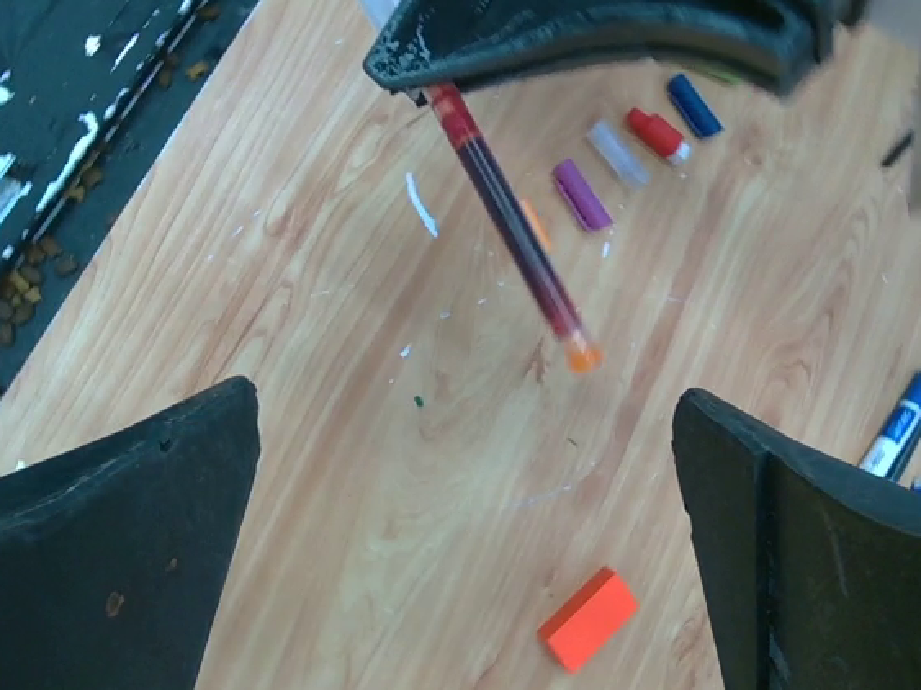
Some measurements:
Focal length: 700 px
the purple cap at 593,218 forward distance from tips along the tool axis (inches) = 7.8
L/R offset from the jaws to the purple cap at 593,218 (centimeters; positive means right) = +5.9
